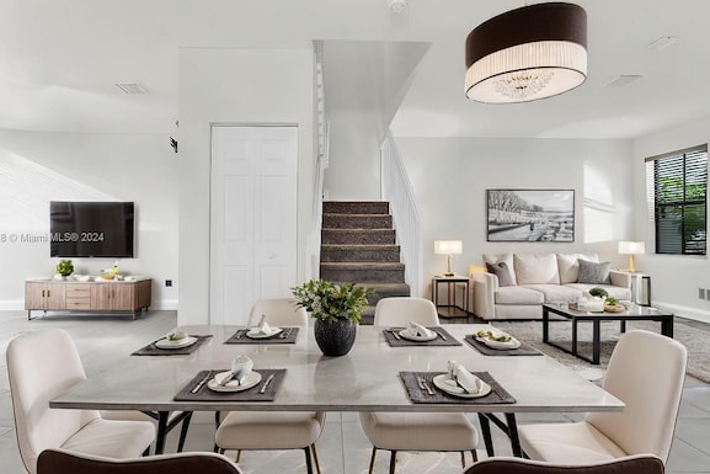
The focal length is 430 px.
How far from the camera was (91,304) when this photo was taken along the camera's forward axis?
19.8ft

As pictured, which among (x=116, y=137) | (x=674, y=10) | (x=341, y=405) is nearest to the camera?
(x=341, y=405)

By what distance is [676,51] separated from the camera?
3.97 m

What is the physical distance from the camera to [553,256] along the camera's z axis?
6.80m

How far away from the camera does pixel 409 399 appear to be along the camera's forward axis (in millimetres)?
1326

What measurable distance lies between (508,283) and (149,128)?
584 cm

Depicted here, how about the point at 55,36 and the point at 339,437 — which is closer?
the point at 339,437

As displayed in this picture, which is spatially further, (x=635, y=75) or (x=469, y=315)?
(x=469, y=315)

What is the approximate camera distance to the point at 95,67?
435 centimetres

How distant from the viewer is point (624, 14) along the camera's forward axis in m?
3.31

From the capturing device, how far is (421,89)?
4.98 meters

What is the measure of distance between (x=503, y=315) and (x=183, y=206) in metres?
4.34

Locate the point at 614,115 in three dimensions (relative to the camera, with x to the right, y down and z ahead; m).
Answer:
(3.52, -1.65, 5.96)

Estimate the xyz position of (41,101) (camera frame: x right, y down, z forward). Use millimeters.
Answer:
(-3948, -1702, 5369)

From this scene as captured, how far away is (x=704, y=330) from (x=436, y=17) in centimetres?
504

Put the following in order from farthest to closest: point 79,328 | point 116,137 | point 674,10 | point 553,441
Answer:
point 116,137 > point 79,328 > point 674,10 > point 553,441

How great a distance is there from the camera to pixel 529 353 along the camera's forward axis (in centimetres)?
185

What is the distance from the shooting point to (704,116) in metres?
6.04

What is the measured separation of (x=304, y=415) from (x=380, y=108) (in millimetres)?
6606

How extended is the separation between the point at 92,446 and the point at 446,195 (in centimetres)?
632

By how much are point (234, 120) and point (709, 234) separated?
6.31m

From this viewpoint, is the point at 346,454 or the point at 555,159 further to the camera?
the point at 555,159

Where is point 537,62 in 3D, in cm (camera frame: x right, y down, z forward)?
(72, -69, 173)
